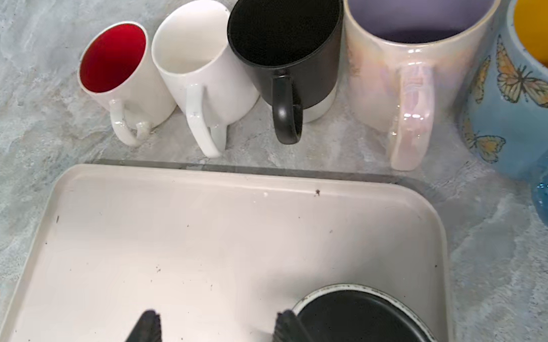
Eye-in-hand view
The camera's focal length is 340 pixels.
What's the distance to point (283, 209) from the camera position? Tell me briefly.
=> The depth of point (283, 209) is 0.306 metres.
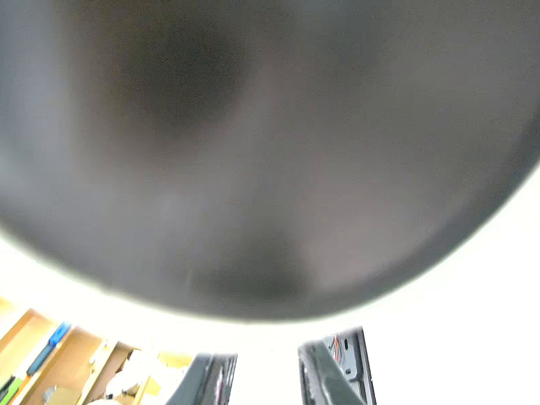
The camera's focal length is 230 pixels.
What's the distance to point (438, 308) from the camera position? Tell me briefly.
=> The depth of point (438, 308) is 0.292 metres.
